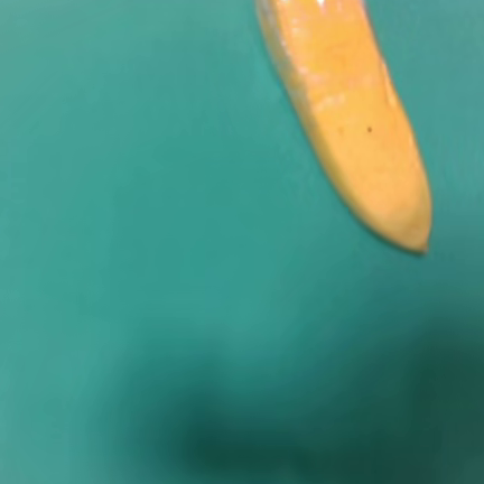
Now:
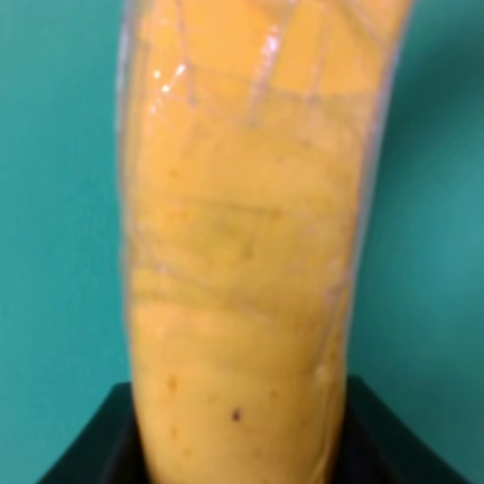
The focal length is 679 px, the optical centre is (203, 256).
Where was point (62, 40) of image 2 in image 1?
out of view
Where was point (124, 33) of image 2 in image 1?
out of view
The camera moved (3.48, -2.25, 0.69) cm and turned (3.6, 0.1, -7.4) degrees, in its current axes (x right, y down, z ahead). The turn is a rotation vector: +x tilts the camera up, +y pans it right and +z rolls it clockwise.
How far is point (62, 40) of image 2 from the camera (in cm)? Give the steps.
In image 1: out of view, so can't triangulate
Depth by eye ~ 25.3 cm
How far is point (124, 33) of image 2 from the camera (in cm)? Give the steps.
In image 1: out of view, so can't triangulate
Depth by eye ~ 25.4 cm
